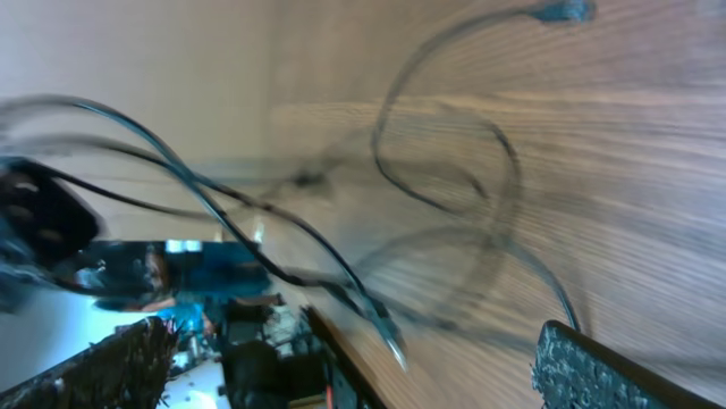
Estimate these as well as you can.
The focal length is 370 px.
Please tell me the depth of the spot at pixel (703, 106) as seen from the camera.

19.2 cm

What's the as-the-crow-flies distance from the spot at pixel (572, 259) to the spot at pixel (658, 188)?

6.8 cm

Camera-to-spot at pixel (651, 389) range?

6.1 cm

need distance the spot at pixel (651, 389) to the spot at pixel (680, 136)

19.9 cm

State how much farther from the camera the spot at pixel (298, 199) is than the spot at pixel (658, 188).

54.6 cm

